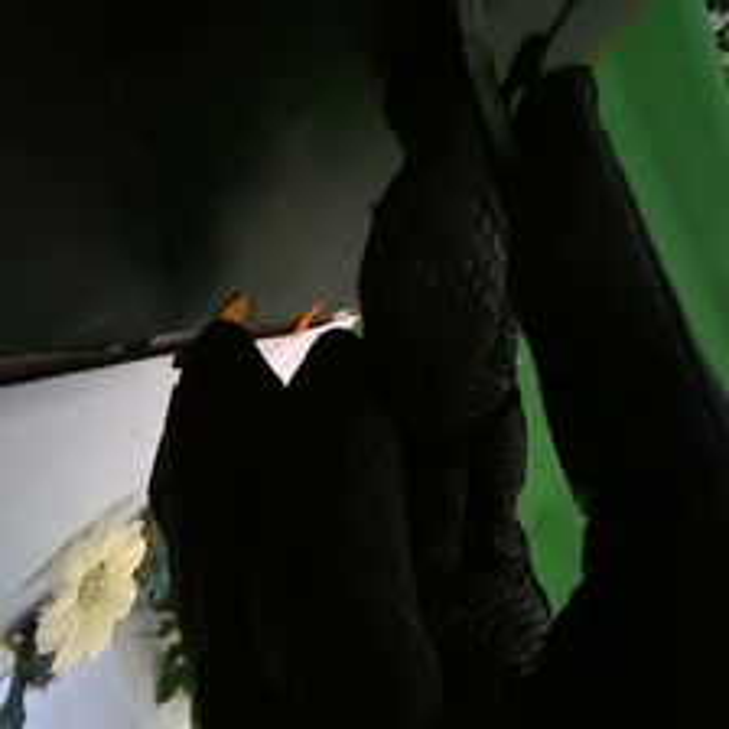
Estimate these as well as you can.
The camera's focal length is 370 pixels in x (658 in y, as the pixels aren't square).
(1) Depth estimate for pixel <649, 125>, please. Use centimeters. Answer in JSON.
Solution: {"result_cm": 114.5}
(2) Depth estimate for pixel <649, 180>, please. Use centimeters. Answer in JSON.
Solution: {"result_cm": 115.8}
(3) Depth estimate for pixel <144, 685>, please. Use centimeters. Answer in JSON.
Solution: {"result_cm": 257.5}
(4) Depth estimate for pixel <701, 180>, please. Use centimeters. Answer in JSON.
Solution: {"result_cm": 111.1}
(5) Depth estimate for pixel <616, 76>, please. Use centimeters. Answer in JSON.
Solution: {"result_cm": 116.8}
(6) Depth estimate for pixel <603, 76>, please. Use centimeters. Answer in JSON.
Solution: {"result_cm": 118.3}
